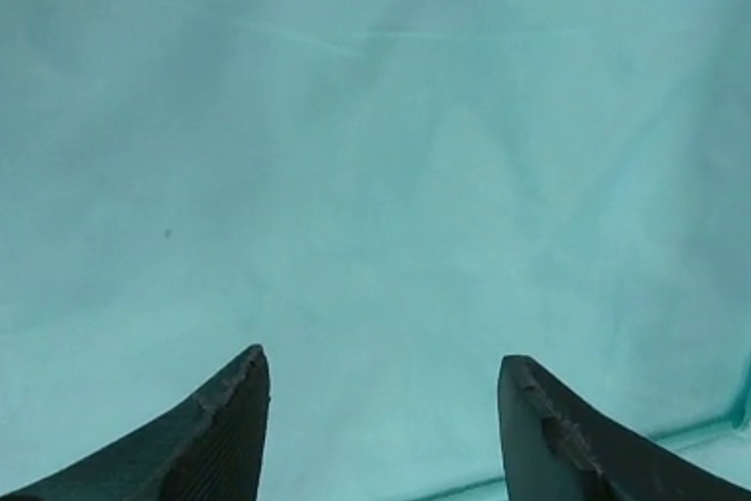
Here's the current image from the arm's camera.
> how far is the teal cloth located at 700,196 off the gripper centerline, left or right?
Right: 15.0 centimeters
> how far in front of the tool tip is the teal cloth located at 700,196, along the approach
18.0 centimeters
